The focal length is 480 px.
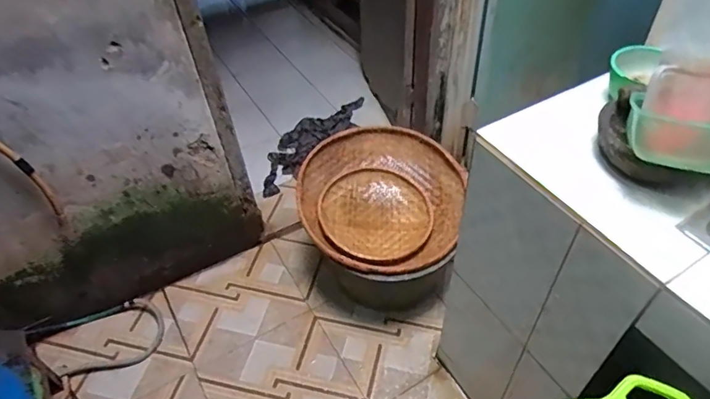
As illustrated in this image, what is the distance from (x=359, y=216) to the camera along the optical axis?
5.267ft

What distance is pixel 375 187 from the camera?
167.4 centimetres

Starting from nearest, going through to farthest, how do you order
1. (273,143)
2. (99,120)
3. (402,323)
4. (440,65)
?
(99,120), (402,323), (440,65), (273,143)

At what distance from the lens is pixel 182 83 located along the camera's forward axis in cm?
131.7

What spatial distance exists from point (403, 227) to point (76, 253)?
1014mm

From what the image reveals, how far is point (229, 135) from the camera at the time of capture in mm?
1457

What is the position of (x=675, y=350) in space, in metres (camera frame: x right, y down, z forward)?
(0.462, 0.217, 0.662)

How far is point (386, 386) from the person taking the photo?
150.0 centimetres

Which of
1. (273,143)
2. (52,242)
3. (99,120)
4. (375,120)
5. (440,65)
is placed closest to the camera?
(99,120)

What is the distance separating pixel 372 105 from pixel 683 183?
1.783 m

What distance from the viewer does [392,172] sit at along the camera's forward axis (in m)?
1.719

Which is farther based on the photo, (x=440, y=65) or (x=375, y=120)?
(x=375, y=120)

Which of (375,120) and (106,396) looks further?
(375,120)

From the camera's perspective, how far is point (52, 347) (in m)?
1.508

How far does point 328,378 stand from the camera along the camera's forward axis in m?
1.511

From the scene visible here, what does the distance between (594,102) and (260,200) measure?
1.384 metres

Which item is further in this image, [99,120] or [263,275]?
[263,275]

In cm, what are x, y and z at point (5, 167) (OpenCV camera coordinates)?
(-82.5, -7.3, 116.7)

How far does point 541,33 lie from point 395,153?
682 millimetres

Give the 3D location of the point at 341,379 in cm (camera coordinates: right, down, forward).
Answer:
(-4.1, 57.4, 150.7)

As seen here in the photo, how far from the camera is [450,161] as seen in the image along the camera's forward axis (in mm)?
1679

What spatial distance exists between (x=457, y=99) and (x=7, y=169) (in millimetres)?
1454

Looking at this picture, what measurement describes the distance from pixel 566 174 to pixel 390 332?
3.206 feet
